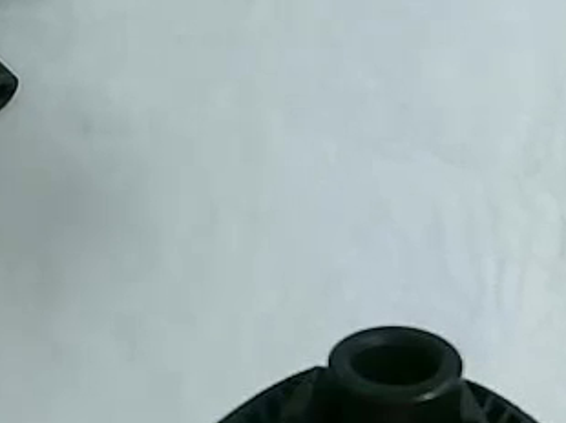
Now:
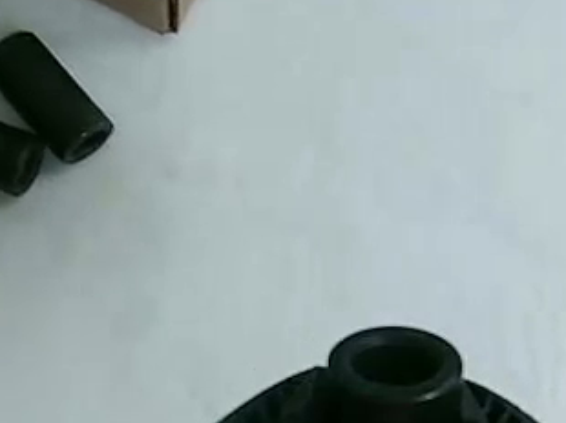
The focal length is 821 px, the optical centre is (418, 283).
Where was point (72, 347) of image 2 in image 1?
[2, 313]
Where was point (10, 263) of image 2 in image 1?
out of view
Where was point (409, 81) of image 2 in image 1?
[329, 3]
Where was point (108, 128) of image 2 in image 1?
[12, 82]
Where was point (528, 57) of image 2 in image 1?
out of view
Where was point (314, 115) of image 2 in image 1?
[231, 49]
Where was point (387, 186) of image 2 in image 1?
[316, 118]
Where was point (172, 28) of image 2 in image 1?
out of view
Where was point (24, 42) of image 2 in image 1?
out of view
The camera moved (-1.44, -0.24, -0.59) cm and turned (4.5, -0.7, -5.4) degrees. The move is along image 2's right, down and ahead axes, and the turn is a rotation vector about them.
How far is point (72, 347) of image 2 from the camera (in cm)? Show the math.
Same point in image 1: (2, 313)
Lens distortion: small
Corrected for the turn = (2, 313) rotated by (-4.5, 0.7, 5.4) degrees = (9, 339)
Shift in x = 9 - 72 = -63 px
Pixels from centre = 9 - 418 = -409 px
Depth = (focal length × move right - pixels from centre × move ahead) / shift = (821 × (-1.44) - (-409) × (-0.59)) / (-63) = (-1182.24 - 241.31) / (-63) = -1423.55 / (-63) = 22.6 cm
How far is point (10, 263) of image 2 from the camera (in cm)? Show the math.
Same point in image 1: out of view, so can't triangulate
Depth ≈ 23.0 cm
